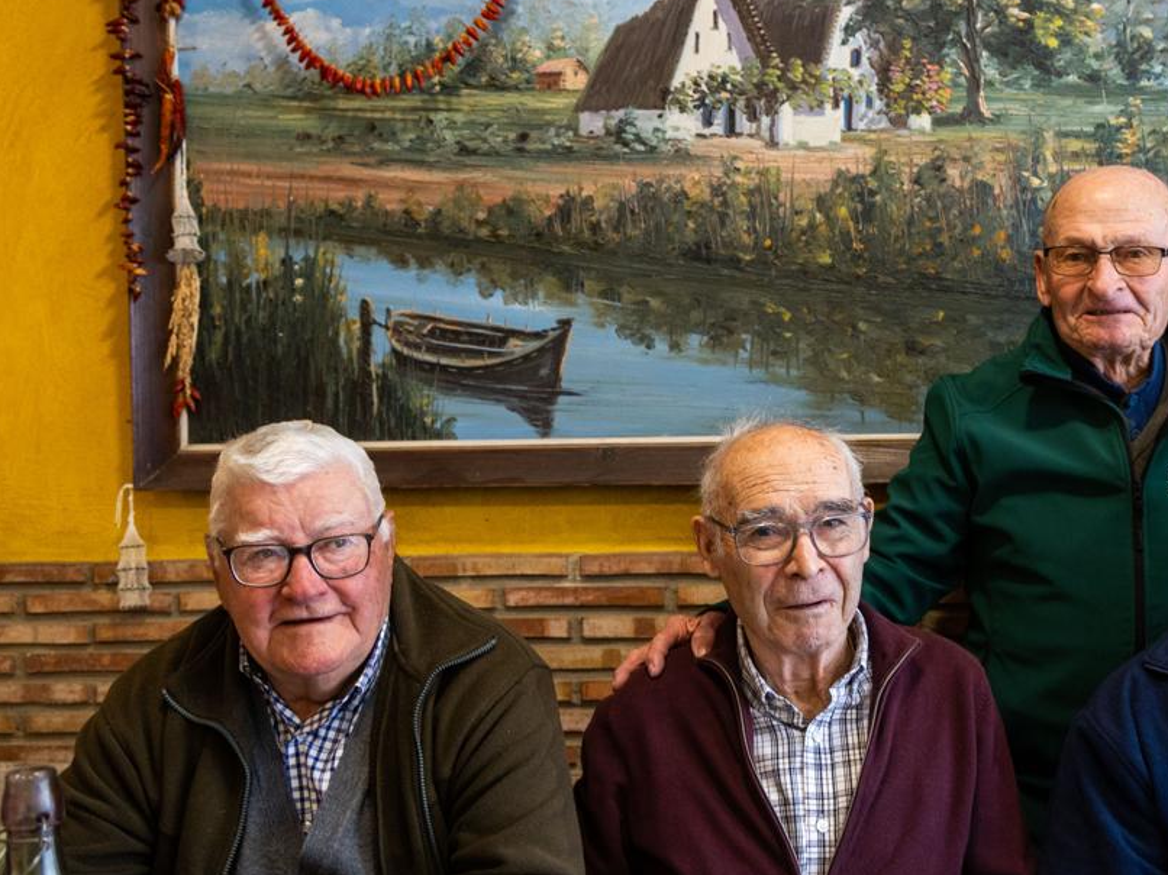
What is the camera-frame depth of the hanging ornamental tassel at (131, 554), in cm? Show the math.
Edges: (127, 482), (135, 609)
True span across the view: about 26.9 cm
Span in pixels = sqrt((135 - 127)^2 + (609 - 482)^2) = 127 px
Focal length: about 1370 px
Distance from the camera = focal length * true span / span in pixels = 1370 * 26.9 / 127 = 290.2 cm
